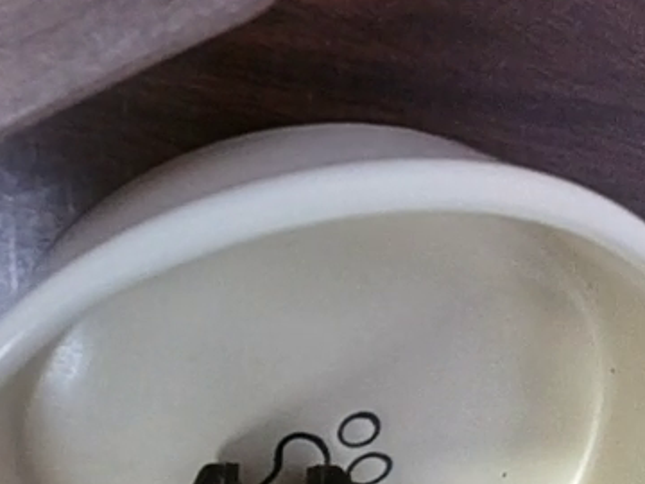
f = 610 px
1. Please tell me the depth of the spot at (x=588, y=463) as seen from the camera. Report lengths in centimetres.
11.1
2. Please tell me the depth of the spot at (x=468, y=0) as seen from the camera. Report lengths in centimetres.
9.0
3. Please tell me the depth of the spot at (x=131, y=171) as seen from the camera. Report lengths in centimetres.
8.8
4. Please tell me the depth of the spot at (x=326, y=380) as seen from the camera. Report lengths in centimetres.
9.4
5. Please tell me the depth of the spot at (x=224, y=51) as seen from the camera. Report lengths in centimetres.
8.5
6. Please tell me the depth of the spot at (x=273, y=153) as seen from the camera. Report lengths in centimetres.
6.7
